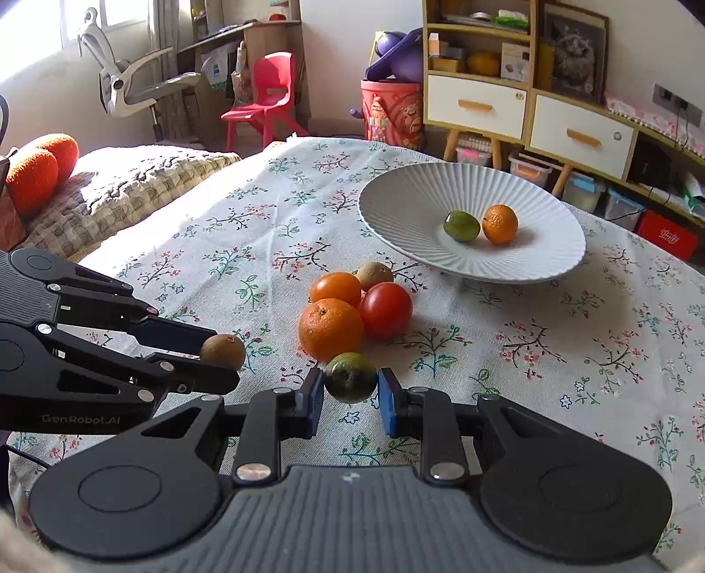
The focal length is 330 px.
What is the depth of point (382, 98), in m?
1.074
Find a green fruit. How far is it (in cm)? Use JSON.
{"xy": [461, 225], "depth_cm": 27.1}
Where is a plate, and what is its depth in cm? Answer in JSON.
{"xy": [405, 206], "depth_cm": 30.3}
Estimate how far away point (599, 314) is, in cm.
22.0
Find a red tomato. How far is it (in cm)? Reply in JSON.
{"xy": [385, 309], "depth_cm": 20.3}
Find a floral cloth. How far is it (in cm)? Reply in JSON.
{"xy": [600, 349], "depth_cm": 19.5}
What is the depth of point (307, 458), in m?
0.159
